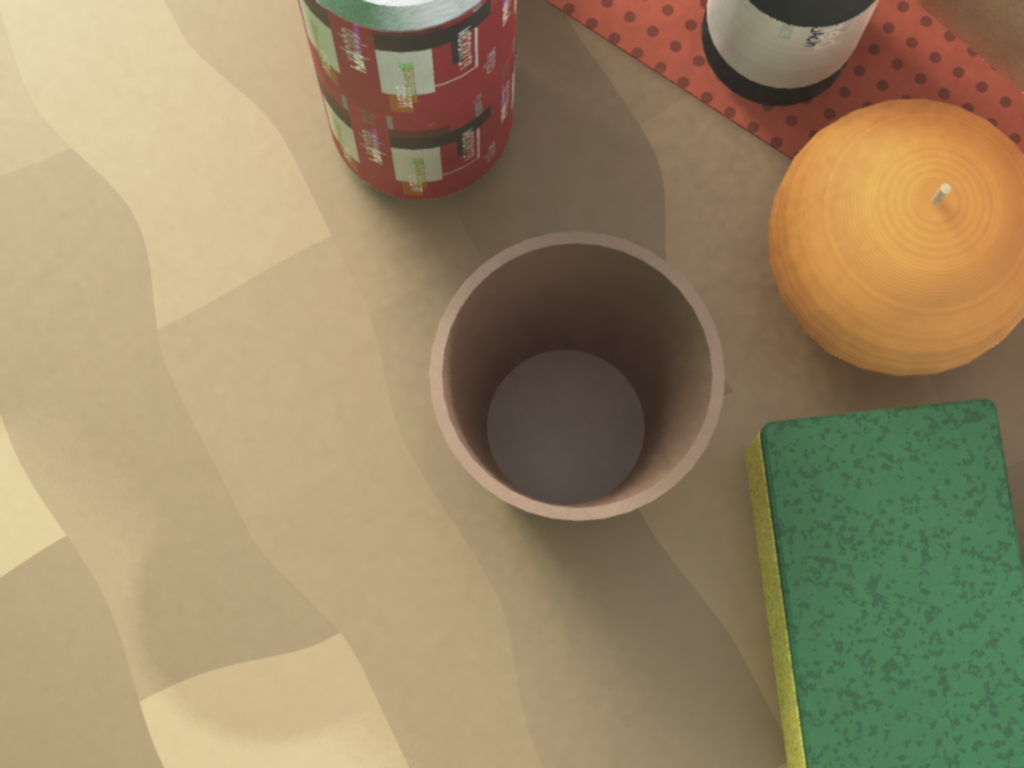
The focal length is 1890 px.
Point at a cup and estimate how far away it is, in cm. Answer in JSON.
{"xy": [577, 376], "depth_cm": 52.9}
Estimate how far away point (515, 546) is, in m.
0.523
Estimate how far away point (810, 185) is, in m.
0.486
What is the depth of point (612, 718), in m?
0.514
